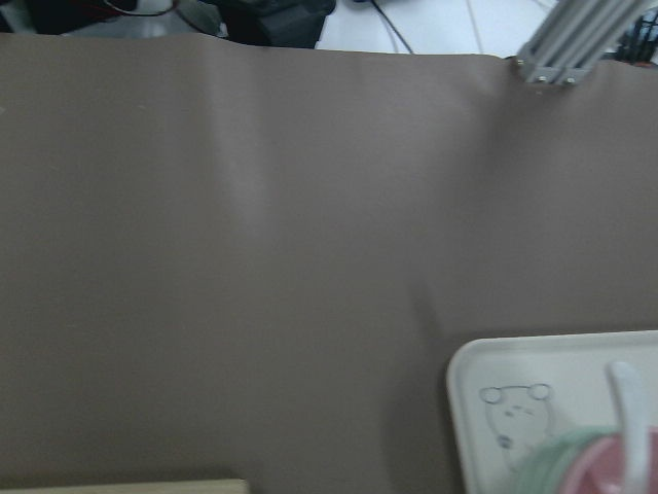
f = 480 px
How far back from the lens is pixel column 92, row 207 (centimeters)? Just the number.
38.1

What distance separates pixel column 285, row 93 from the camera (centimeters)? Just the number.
43.9

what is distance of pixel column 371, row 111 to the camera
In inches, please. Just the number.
17.5

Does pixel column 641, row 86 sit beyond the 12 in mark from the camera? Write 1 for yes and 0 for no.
1

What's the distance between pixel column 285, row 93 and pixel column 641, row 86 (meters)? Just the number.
0.364

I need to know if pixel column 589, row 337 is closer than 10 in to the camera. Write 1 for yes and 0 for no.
0

